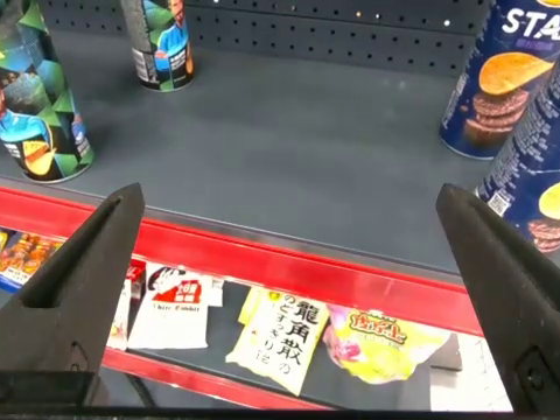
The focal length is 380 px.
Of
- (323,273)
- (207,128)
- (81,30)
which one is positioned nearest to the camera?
(323,273)

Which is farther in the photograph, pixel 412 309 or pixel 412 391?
pixel 412 391

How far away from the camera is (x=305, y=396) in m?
0.610

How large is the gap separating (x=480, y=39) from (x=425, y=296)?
213 mm

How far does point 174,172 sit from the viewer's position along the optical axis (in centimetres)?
34.8

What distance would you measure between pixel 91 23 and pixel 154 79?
193 mm

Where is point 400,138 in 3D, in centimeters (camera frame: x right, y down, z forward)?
(12.0, -7.2, 39.1)

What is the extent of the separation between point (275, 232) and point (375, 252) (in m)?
0.077

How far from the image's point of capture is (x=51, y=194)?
32.5 centimetres

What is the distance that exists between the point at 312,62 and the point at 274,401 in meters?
0.515

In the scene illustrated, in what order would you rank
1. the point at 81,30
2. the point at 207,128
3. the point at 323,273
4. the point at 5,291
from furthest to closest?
the point at 5,291
the point at 81,30
the point at 207,128
the point at 323,273

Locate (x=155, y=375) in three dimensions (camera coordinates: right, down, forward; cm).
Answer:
(-21.3, 28.3, 64.8)

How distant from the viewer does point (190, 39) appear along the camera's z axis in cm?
50.3

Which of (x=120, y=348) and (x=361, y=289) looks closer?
(x=361, y=289)

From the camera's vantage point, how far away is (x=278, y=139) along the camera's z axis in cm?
38.5

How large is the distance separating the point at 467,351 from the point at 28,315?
3.882 ft

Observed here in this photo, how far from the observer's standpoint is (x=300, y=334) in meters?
0.649

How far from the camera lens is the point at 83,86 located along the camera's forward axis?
0.445m

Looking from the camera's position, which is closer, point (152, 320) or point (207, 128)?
point (207, 128)

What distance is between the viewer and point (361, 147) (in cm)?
38.0

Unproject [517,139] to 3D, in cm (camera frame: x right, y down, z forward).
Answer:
(13.9, -4.1, 23.3)

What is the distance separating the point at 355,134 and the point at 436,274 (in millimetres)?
167

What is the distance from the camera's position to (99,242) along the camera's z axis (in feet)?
0.308
